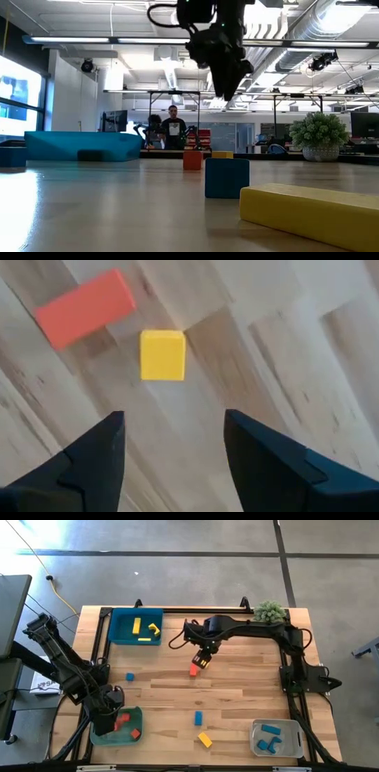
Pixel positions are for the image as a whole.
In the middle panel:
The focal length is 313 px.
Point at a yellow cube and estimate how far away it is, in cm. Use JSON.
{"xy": [163, 353], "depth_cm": 20.7}
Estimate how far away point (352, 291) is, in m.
0.222
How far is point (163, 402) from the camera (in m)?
0.248
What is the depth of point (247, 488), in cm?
8.6
